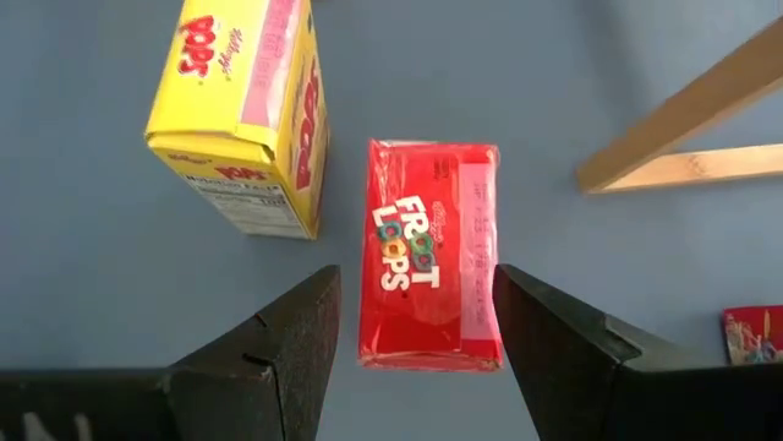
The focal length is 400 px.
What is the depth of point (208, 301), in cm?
22.2
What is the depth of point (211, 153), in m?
0.120
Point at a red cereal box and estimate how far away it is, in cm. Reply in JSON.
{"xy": [428, 328], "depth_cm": 10.8}
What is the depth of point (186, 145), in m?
0.119
